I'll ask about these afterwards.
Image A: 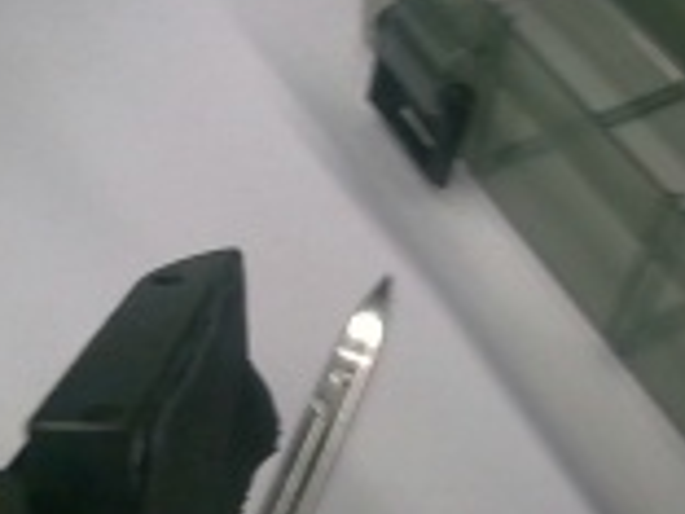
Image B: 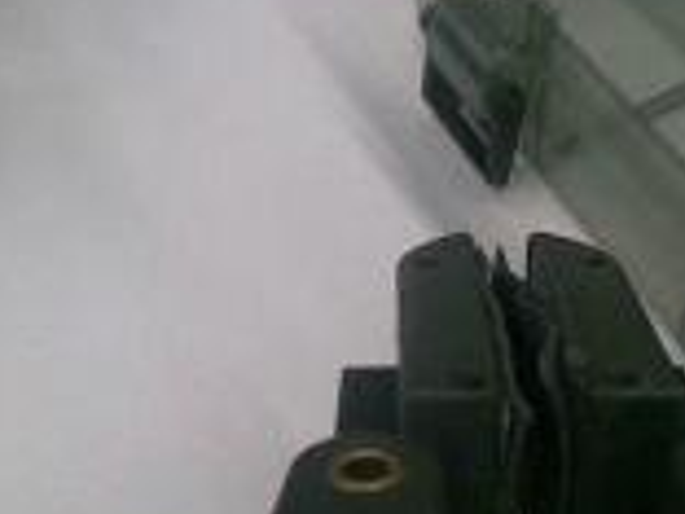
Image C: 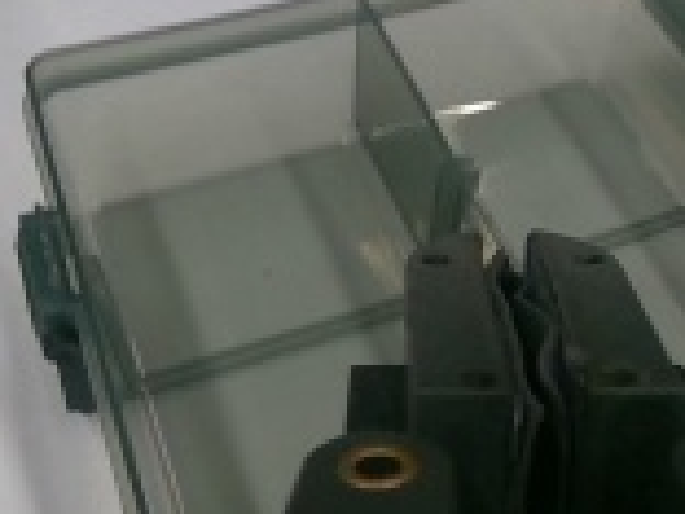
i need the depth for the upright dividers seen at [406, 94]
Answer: Roughly 178 millimeters
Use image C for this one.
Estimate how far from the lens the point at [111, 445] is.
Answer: Roughly 174 millimeters
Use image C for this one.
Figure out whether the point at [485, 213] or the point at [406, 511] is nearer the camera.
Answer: The point at [406, 511]
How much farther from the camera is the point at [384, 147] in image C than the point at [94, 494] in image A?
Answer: 134 millimeters
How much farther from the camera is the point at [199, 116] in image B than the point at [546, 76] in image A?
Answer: 48 millimeters
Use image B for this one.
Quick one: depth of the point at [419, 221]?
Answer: Roughly 182 millimeters
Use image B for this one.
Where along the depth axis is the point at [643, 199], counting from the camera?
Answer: Roughly 146 millimeters
